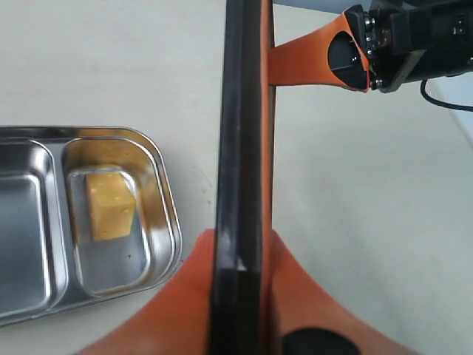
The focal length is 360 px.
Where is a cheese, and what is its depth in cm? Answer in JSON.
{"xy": [111, 206], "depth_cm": 32.3}
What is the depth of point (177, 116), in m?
0.47
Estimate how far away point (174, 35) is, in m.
0.53
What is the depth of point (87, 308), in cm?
31.7
